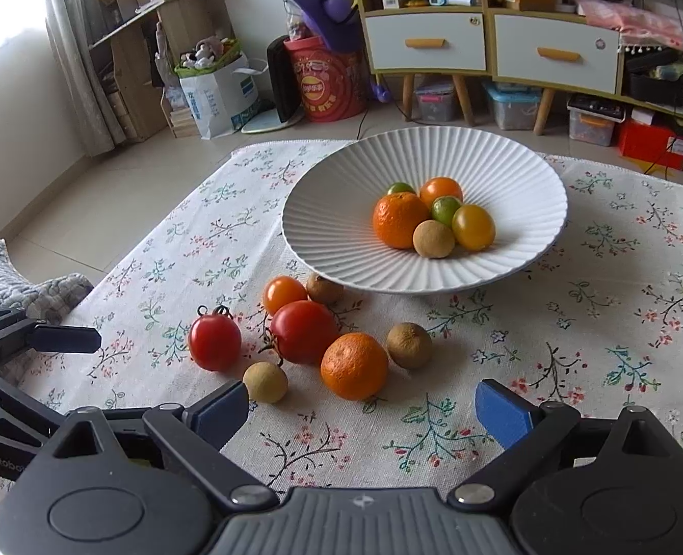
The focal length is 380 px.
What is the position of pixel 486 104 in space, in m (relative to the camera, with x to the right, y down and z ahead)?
(0.468, -0.578, 1.098)

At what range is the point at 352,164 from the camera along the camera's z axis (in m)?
0.328

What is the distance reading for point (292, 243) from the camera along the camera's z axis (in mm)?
249

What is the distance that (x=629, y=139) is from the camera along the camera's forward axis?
0.816 m

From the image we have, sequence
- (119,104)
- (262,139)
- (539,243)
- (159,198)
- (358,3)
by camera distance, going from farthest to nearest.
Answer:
(119,104), (262,139), (159,198), (358,3), (539,243)

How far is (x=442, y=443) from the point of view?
0.570 feet

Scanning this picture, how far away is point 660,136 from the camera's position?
2.452ft

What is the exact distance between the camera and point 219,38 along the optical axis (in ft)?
4.394

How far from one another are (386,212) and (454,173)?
3.81 inches

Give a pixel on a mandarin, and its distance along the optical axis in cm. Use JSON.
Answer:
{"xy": [355, 366], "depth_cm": 18.8}

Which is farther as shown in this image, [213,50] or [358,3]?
[213,50]

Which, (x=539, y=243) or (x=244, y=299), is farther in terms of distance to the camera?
(x=244, y=299)

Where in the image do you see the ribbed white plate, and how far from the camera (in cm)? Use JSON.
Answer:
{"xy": [519, 162], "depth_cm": 27.5}

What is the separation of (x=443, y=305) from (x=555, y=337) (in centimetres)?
7.5

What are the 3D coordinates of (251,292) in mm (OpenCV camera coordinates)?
(-70, 11, 288)

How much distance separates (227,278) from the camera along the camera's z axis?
1.007ft

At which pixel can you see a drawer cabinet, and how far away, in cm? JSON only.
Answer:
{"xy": [487, 46], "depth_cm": 86.9}

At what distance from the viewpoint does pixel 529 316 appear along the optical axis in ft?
0.698

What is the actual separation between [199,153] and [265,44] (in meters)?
0.569

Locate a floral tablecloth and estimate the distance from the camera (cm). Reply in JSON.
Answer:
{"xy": [646, 307], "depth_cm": 19.5}

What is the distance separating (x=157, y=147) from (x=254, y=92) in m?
0.604
